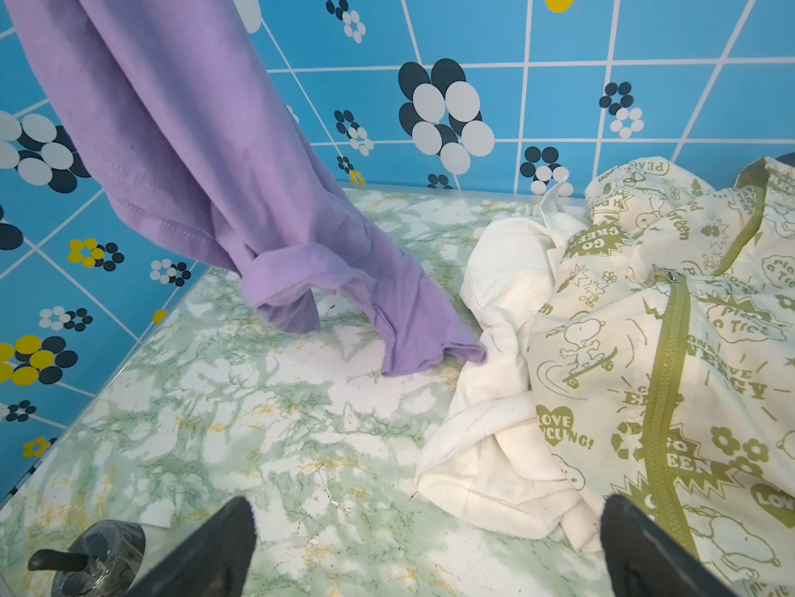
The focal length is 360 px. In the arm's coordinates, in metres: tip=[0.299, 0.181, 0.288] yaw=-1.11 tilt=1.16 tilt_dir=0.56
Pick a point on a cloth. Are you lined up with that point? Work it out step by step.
Cloth: pixel (149, 72)
Where the gripper would land if it went straight down: (499, 585)
Error right in the image ≈ -0.156 m
Error up in the image ≈ 0.225 m
Image right, in the arm's axes = (cos(yaw), sin(yaw)) = (cos(-1.11), sin(-1.11)) = (0.445, -0.896)
Image up, in the arm's axes = (-sin(yaw), cos(yaw)) = (0.896, 0.445)
Move = error right × image right + error up × image up = -0.156 × (0.445, -0.896) + 0.225 × (0.896, 0.445) = (0.132, 0.240) m
New position = tip + move = (0.299, 0.181) + (0.132, 0.240) = (0.431, 0.421) m
Length of the move = √(0.132² + 0.240²) = 0.274 m
Lined up (within 0.02 m)? 0.274 ≥ 0.02, so no
